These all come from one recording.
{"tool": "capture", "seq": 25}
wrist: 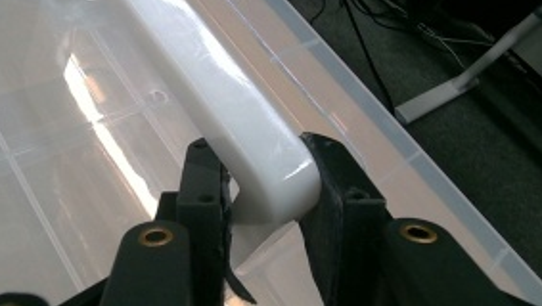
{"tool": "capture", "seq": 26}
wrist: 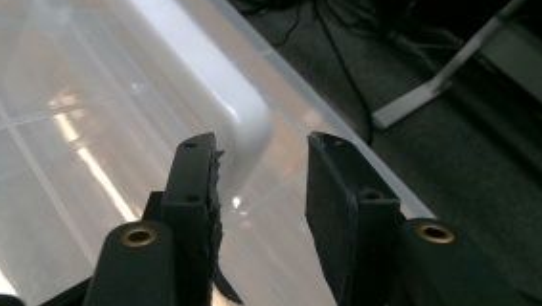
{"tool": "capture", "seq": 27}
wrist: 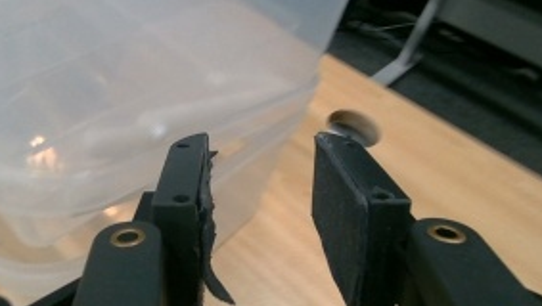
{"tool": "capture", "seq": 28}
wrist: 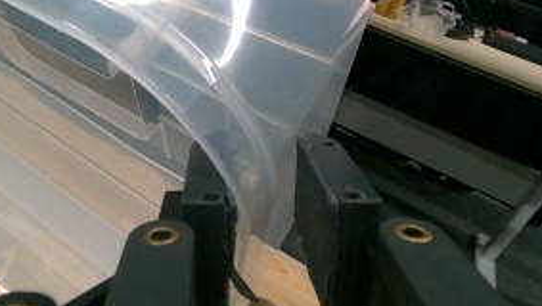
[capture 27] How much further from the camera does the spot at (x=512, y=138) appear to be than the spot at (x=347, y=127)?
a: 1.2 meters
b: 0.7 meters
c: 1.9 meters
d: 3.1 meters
a: 1.2 meters
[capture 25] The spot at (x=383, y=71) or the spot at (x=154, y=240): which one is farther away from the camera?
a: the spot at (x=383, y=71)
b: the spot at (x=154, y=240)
a: the spot at (x=383, y=71)
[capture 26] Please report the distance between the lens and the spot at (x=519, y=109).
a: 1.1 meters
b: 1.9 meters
b: 1.9 meters
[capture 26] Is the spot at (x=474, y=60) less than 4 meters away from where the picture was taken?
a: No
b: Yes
b: Yes
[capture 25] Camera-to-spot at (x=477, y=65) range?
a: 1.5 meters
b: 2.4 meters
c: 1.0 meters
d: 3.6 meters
a: 1.5 meters
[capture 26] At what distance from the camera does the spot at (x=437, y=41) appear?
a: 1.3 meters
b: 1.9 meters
b: 1.9 meters
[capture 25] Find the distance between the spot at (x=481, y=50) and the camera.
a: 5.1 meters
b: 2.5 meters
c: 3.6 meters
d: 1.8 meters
d: 1.8 meters
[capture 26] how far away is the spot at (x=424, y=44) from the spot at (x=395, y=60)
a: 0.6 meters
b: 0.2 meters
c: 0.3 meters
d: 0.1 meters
b: 0.2 meters
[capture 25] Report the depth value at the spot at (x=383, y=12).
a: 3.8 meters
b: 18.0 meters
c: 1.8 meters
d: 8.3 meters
c: 1.8 meters
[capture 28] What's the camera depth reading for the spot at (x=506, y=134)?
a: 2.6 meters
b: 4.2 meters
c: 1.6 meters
c: 1.6 meters
